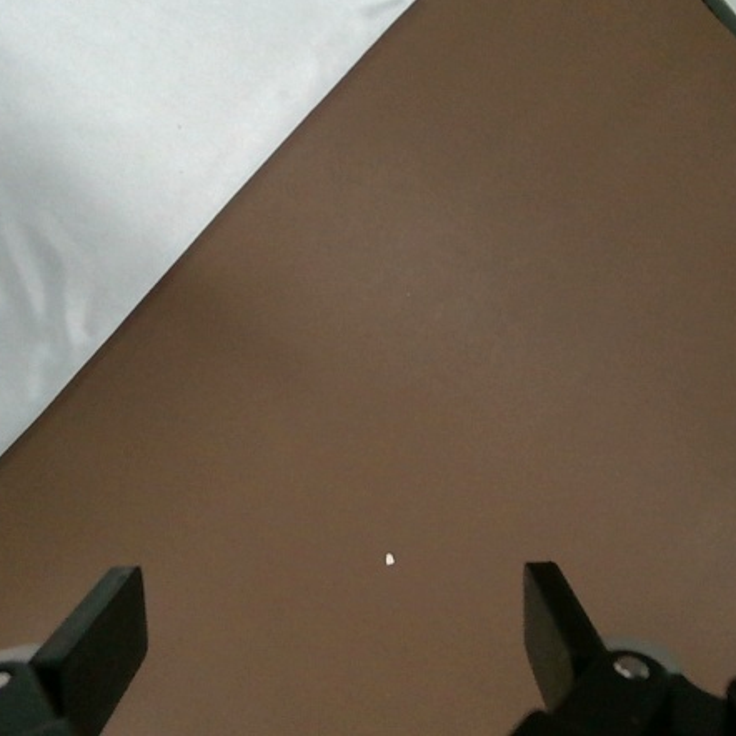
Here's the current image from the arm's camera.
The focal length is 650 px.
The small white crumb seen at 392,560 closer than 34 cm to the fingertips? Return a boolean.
false
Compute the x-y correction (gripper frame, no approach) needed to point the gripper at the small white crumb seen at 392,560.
Move 2.6 cm right and 18.0 cm down.
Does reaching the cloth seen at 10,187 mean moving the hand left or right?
Left, judging by the image.
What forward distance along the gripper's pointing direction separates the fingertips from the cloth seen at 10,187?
Around 33.1 cm forward.
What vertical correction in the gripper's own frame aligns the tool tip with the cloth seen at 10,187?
Shift 13.5 cm up.
